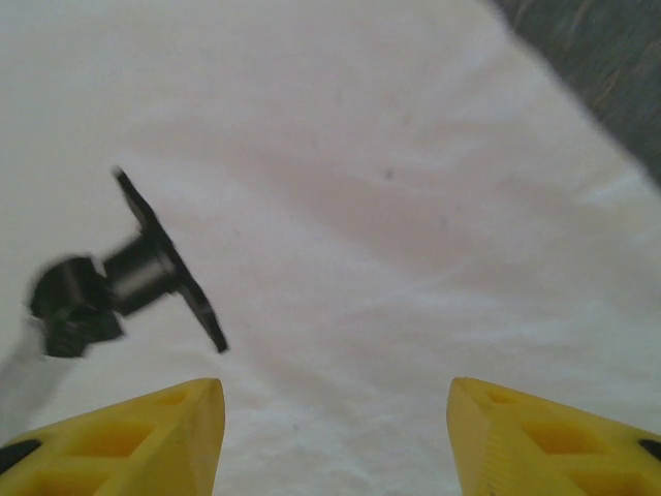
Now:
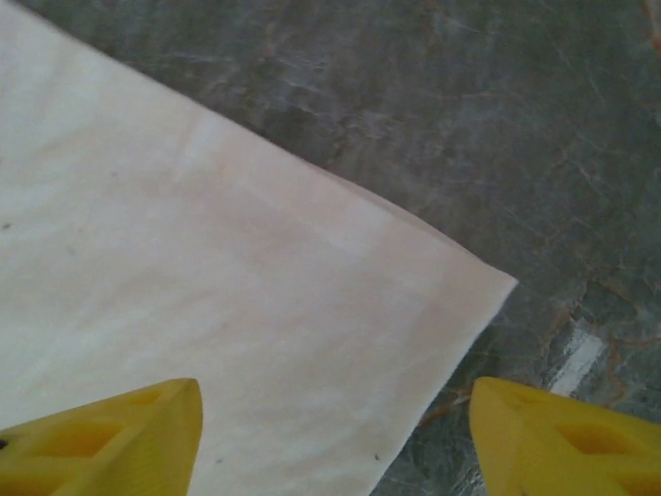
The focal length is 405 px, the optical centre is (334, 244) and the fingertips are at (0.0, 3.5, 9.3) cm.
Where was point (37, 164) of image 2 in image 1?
[389, 241]
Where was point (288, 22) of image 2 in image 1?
out of view
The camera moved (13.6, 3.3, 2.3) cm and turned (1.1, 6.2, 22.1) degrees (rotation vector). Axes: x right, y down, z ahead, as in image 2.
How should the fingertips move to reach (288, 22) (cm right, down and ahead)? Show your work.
In image 1: out of view, so can't triangulate
Estimated depth ≈ 15.5 cm
Right of the camera = (x − centre x) × depth ÷ focal length = (288 − 334) × 15.5 ÷ 405 = -1.8 cm
Down from the camera = (y − centre y) × depth ÷ focal length = (22 − 244) × 15.5 ÷ 405 = -8.5 cm
Offset = (right, down, depth) − fingertips = (-1.8, -8.5, 15.5) − (0.0, 3.5, 9.3) = (-1.8, -12.0, 6.2) cm
If I closed now, would that point be between the fingertips? no
